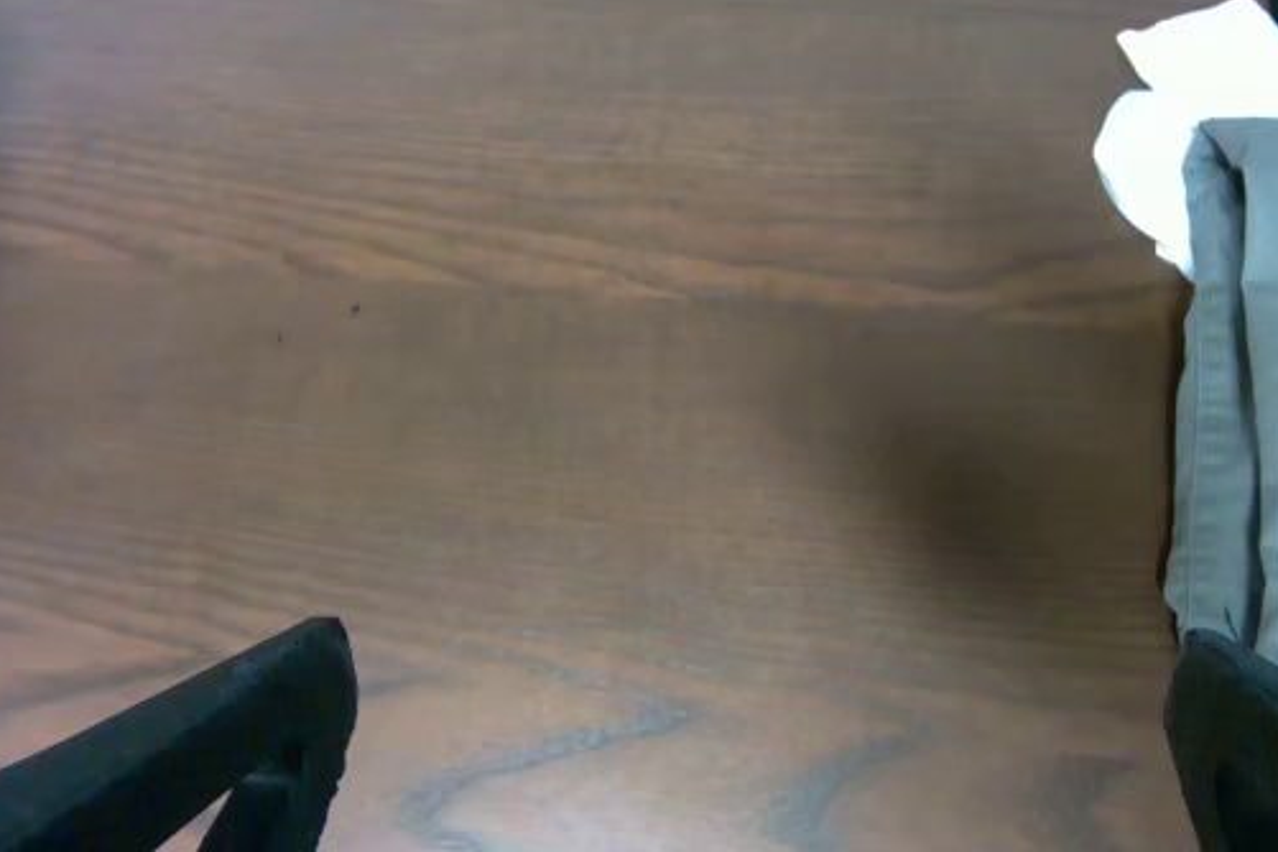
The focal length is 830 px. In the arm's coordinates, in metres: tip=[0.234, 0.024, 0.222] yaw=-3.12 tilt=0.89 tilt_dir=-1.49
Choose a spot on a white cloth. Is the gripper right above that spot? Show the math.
White cloth: pixel (1218, 62)
Going straight down, the gripper lands at: (809, 763)
Error right in the image ≈ 0.215 m
Error up in the image ≈ 0.323 m
Image right, in the arm's axes = (cos(yaw), sin(yaw)) = (cos(-3.12), sin(-3.12)) = (-1.000, -0.022)
Image up, in the arm's axes = (-sin(yaw), cos(yaw)) = (0.022, -1.000)
Move = error right × image right + error up × image up = 0.215 × (-1.000, -0.022) + 0.323 × (0.022, -1.000) = (-0.208, -0.328) m
Goal = tip + move = (0.234, 0.024) + (-0.208, -0.328) = (0.026, -0.304) m
Distance to move = √((-0.208)² + (-0.328)²) = 0.388 m
Lined up (within 0.02 m)? 0.388 ≥ 0.02, so no
